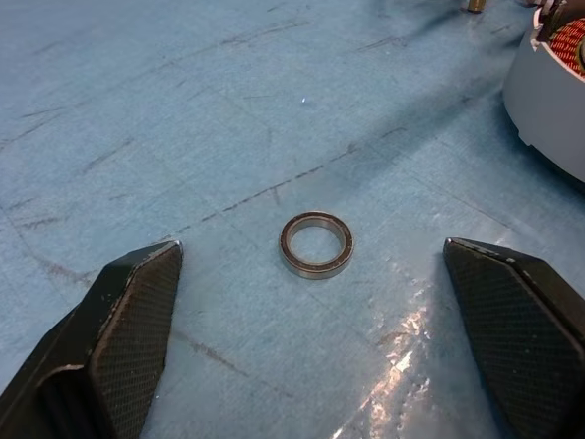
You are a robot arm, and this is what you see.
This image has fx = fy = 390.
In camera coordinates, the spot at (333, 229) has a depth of 11.6 centimetres.
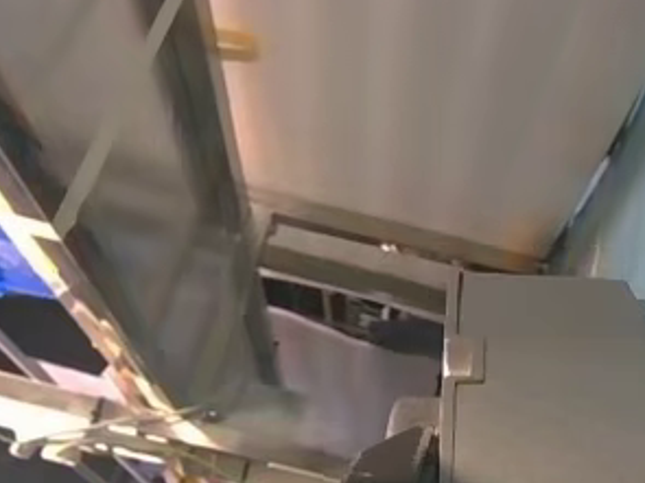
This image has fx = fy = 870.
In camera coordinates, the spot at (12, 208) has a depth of 55.7 centimetres.
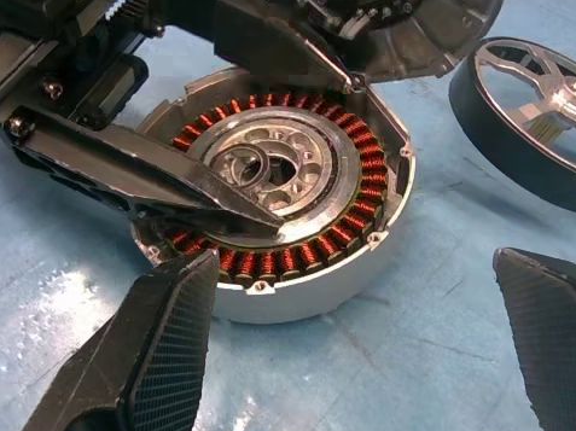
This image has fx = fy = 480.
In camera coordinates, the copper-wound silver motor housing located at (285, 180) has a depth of 15.6 centimetres.
